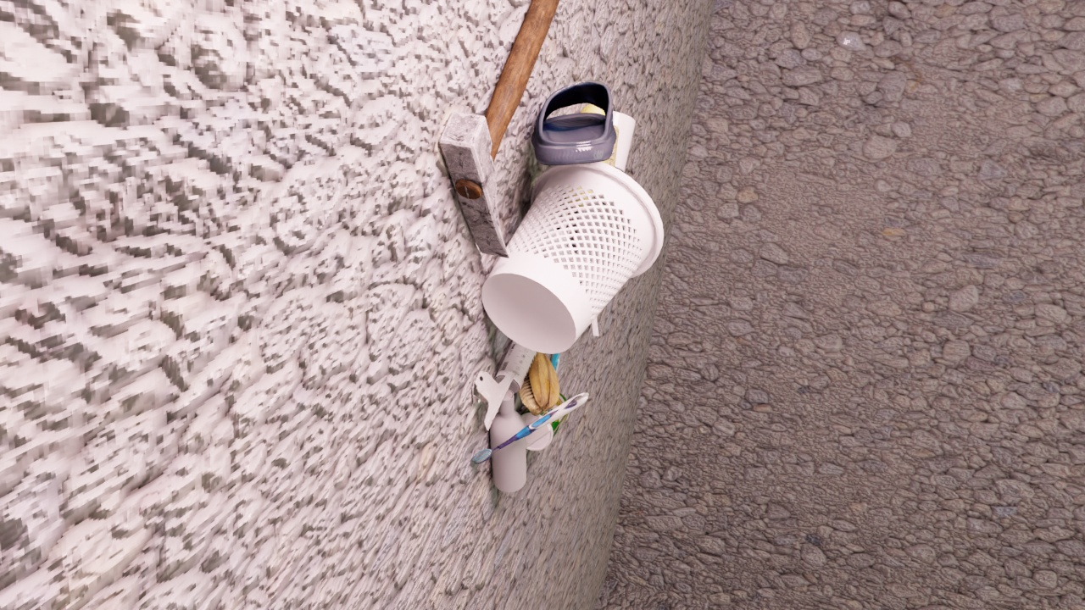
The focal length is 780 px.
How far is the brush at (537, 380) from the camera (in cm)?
117.3
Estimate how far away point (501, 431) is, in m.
1.128
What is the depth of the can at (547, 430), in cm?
132.4
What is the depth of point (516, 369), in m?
1.121
